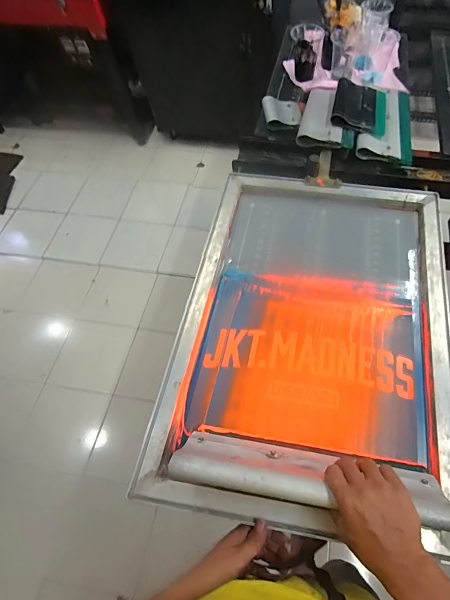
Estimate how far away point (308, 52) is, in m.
0.935
